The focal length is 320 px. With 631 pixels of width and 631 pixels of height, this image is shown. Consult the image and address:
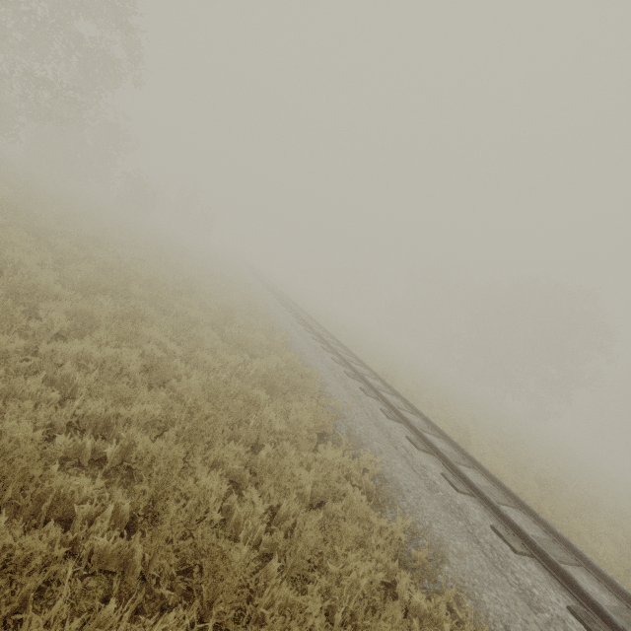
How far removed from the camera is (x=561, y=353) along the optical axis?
98.5ft

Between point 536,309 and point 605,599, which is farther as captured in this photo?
point 536,309

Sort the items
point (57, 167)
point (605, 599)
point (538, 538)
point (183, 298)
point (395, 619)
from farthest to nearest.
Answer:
point (57, 167) → point (183, 298) → point (538, 538) → point (605, 599) → point (395, 619)

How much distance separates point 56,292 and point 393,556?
6839mm

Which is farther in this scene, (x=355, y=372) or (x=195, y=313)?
(x=355, y=372)

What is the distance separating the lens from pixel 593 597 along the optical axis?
14.0 ft

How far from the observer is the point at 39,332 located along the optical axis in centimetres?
492

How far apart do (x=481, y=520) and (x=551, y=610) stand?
138 centimetres

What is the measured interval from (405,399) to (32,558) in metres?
9.84

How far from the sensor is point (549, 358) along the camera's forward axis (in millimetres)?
30969

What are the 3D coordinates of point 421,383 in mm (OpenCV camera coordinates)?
(6955, 4432, 20703)

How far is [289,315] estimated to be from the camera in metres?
17.0

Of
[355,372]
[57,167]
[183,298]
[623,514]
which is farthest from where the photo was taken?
[57,167]

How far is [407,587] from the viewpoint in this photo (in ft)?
11.8

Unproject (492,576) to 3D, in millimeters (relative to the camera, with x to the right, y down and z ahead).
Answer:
(2382, 3510, 4246)

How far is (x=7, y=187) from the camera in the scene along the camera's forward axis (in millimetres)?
11781

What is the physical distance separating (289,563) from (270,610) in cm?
74

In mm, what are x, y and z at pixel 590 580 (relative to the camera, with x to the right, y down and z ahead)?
(4617, 4451, 5305)

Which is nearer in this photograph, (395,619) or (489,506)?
(395,619)
